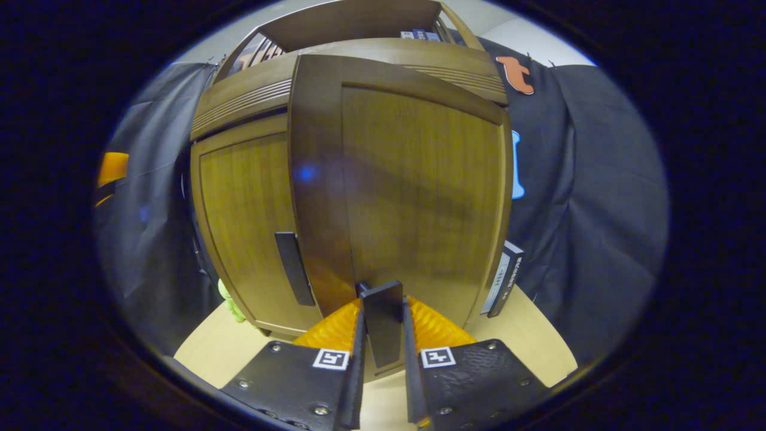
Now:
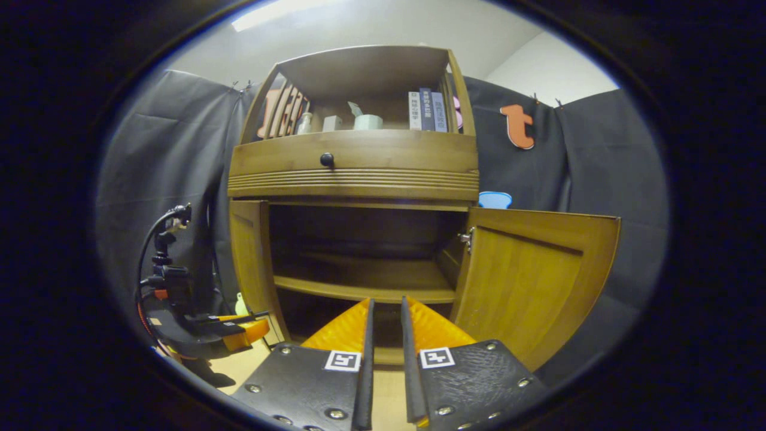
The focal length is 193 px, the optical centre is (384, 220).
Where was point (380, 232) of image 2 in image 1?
hidden
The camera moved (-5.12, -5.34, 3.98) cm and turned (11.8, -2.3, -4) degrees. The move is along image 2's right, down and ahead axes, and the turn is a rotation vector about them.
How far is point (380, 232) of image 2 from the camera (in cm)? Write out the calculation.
Match in image 1: hidden, so can't triangulate
Depth: about 71.9 cm
